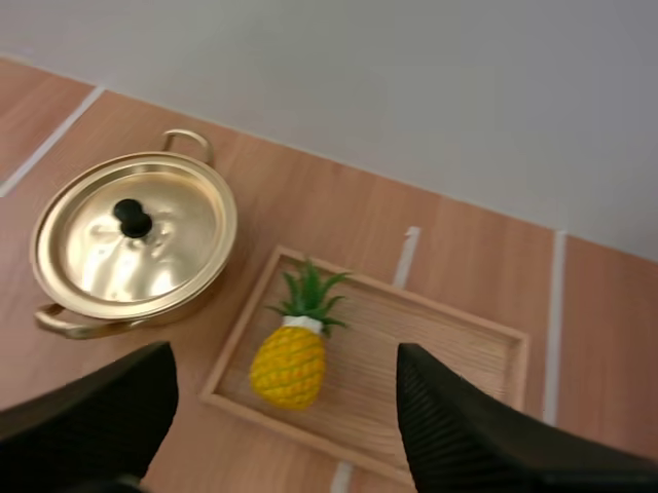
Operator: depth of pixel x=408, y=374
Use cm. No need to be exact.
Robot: 10 cm, roughly.
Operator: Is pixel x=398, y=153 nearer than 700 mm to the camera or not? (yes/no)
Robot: Yes.
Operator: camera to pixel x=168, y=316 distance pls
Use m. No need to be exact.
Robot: Roughly 0.36 m from the viewpoint.
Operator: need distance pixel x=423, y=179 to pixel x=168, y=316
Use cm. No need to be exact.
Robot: Close to 31 cm.
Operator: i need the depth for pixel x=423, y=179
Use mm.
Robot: I'd say 470 mm.
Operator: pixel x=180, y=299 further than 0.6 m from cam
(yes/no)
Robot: No.
